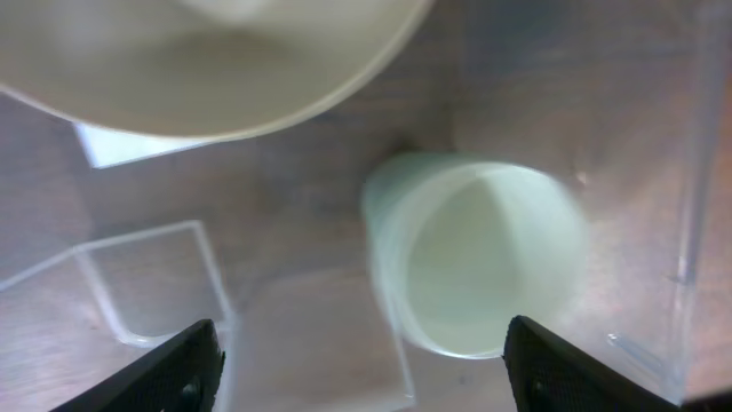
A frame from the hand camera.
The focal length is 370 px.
distance the surface at (693, 333) to the surface at (197, 145) = 42.9cm
the surface at (134, 206)/the surface at (384, 349) closer to camera = the surface at (134, 206)
3D dist the surface at (21, 288) to the surface at (289, 118) = 20.9cm
farther item, the surface at (21, 288) vs the surface at (693, 333) = the surface at (693, 333)
the surface at (289, 118) distance to camera = 14.3cm
the surface at (197, 145) depth = 21.0cm
the surface at (478, 148) observed depth = 24.1cm
